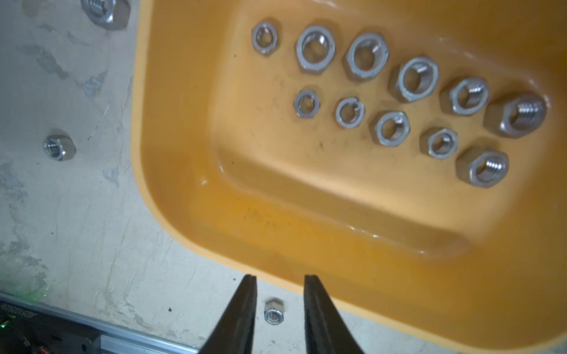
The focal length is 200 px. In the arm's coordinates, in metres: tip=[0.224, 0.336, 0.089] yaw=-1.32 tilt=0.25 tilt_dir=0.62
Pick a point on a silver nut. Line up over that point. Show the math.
Silver nut: pixel (514, 116)
Spot straight below the gripper: (286, 239)
Error right in the picture ≈ 0.146 m
Error up in the picture ≈ 0.077 m
Picture right, in the arm's axes = (cos(yaw), sin(yaw)) = (cos(-1.32), sin(-1.32)) = (0.248, -0.969)
Picture up, in the arm's axes = (-sin(yaw), cos(yaw)) = (0.969, 0.248)
Move = error right × picture right + error up × picture up = 0.146 × (0.248, -0.969) + 0.077 × (0.969, 0.248) = (0.111, -0.122) m
New position = tip + move = (0.224, 0.336) + (0.111, -0.122) = (0.335, 0.214) m
Length of the move = √(0.111² + (-0.122)²) = 0.165 m
Lined up already (within 0.02 m)? 0.165 ≥ 0.02, so no
